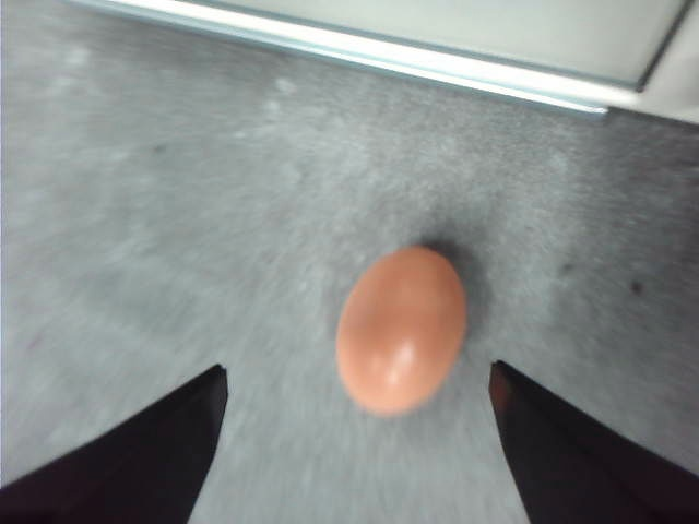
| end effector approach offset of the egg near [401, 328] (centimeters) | 3.8 |
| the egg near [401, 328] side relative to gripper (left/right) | right |
